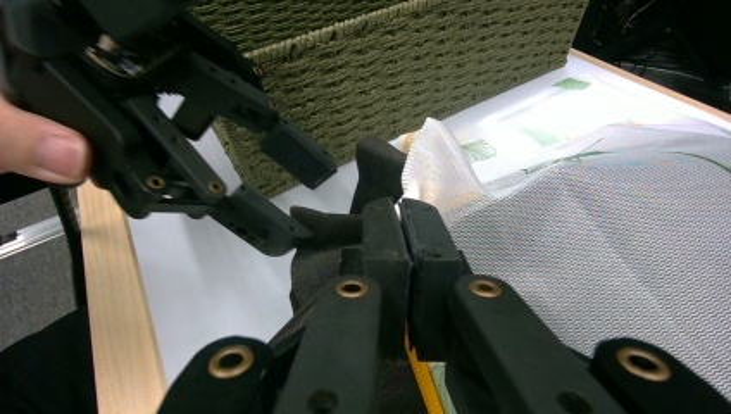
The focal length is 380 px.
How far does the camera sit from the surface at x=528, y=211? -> 154 mm
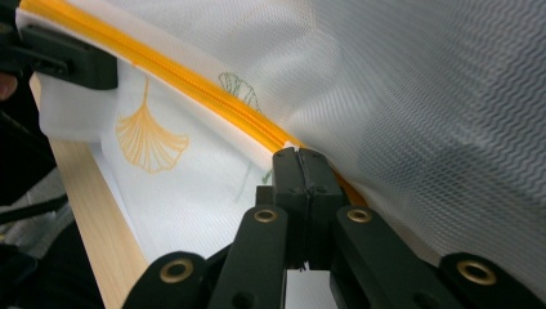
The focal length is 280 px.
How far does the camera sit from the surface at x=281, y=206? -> 76 mm
